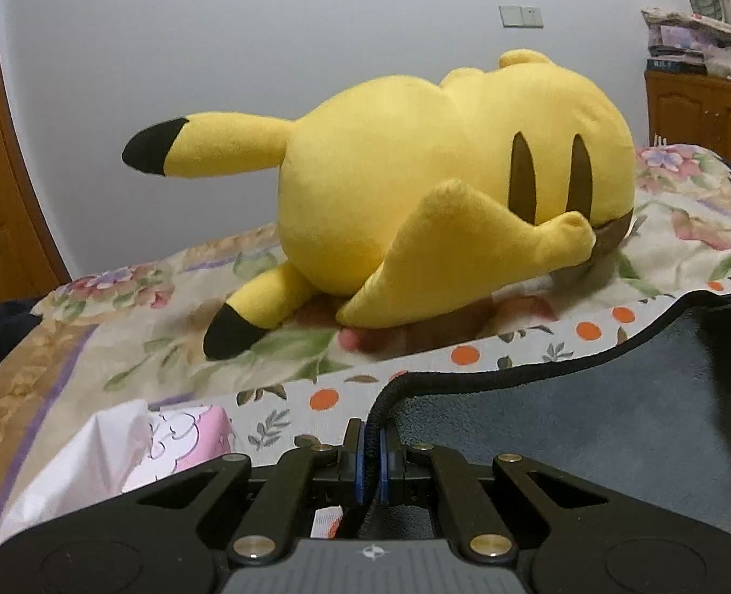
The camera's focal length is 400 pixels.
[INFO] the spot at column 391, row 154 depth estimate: 310mm.
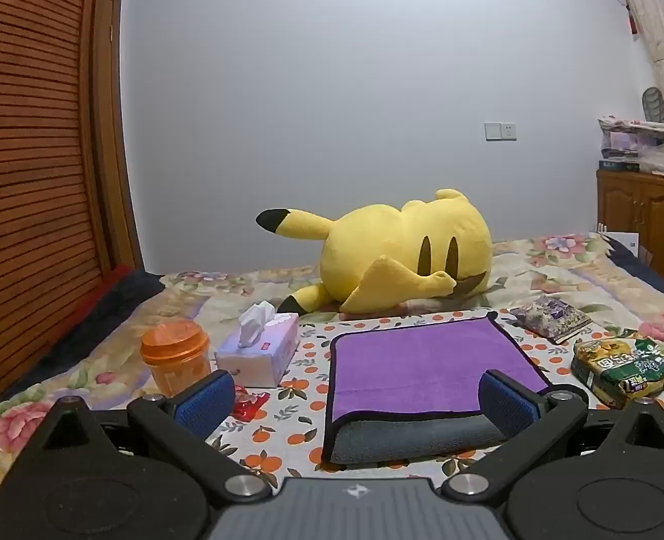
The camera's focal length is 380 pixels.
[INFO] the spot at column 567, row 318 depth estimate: 560mm.
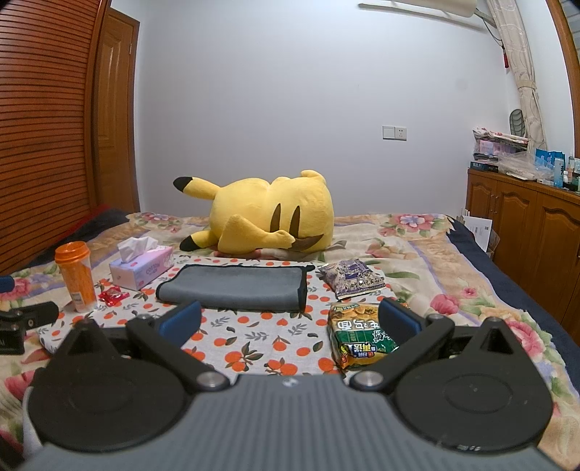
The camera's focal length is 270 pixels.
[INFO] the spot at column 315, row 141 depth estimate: 1714mm.
